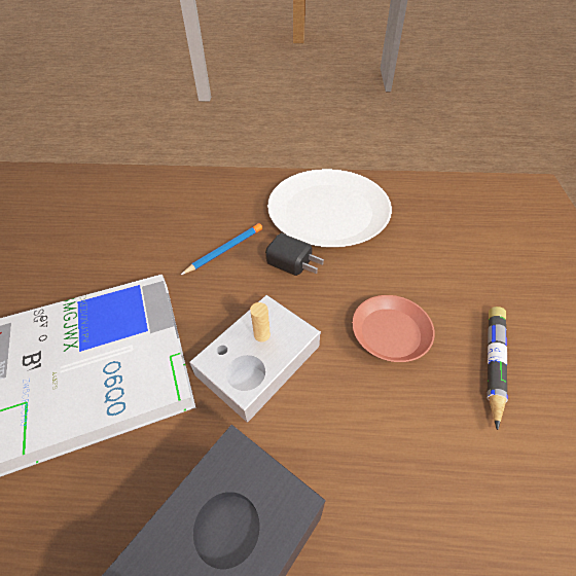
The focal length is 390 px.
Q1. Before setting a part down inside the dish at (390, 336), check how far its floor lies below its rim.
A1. 0.8 centimetres

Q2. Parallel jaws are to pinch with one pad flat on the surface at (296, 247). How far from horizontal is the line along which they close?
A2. 89 deg

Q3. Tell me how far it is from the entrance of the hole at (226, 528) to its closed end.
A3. 0.9 centimetres

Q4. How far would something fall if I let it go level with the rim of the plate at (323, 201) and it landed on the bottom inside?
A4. 0.9 centimetres

